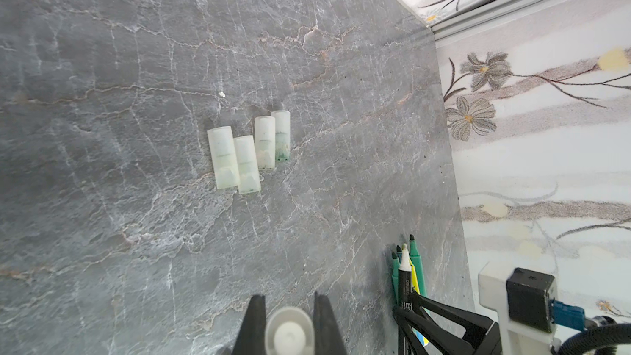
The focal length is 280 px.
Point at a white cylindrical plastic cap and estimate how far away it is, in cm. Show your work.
Position in the image: (244, 143)
Edges: (244, 136), (250, 192)
Size in pixels = √((250 − 244)² + (192 − 136)²) = 56 px
True size ≈ 3.5 cm
Distance = focal length × true size / size in pixels = 280 × 3.5 / 56 = 17.5 cm
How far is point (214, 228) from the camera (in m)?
0.18
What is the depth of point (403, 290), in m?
0.32
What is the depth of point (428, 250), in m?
0.44
